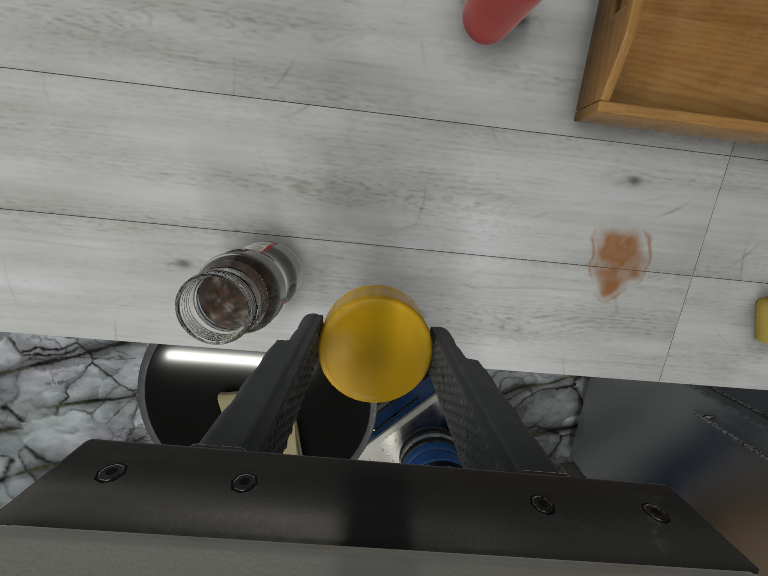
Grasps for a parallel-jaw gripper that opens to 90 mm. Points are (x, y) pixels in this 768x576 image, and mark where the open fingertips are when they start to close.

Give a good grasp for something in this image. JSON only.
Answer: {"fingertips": [[203, 258], [262, 334]]}

